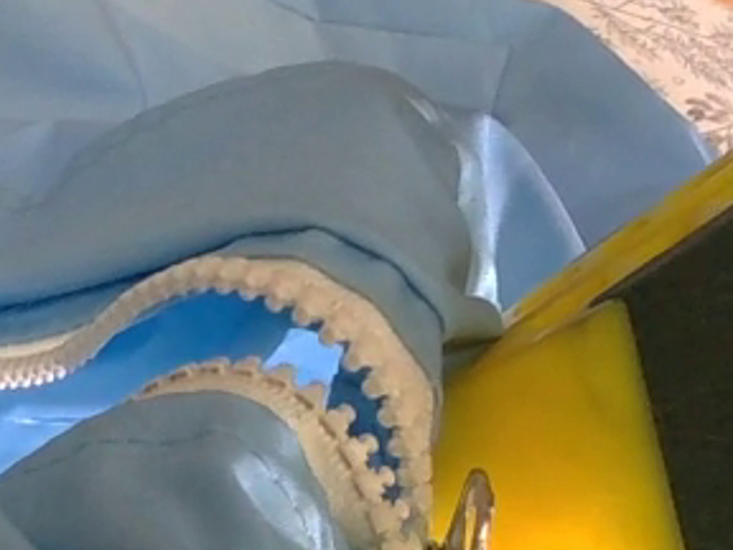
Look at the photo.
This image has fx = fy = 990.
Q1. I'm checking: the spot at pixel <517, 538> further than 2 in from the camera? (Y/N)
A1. Y

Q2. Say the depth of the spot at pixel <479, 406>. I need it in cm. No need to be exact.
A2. approx. 11 cm

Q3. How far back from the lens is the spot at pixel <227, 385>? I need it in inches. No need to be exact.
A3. approx. 4 in

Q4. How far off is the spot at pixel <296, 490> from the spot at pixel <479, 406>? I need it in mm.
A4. approx. 31 mm

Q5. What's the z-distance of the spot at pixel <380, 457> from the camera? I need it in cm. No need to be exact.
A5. approx. 9 cm

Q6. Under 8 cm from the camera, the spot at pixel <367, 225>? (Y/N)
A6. N

